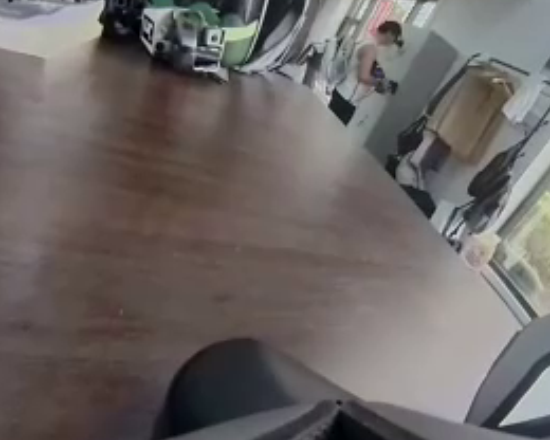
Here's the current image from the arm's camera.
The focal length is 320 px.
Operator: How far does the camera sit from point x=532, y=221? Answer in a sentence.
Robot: The camera is 2.20 m from point x=532, y=221.
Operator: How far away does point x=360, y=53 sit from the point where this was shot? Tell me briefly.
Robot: Somewhere near 2.88 m.
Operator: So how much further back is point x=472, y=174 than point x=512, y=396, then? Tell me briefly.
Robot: Approximately 2.16 m.
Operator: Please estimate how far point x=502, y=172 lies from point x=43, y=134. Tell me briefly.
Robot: roughly 2.45 m
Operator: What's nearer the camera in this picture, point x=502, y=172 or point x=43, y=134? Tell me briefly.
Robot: Going with point x=43, y=134.
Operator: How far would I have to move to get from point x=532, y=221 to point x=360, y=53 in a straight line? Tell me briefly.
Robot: Roughly 2.25 m in a straight line.
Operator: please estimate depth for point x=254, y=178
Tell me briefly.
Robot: Roughly 0.36 m from the viewpoint.
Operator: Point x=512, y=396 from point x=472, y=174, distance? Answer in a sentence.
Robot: I'd say 2.67 m.
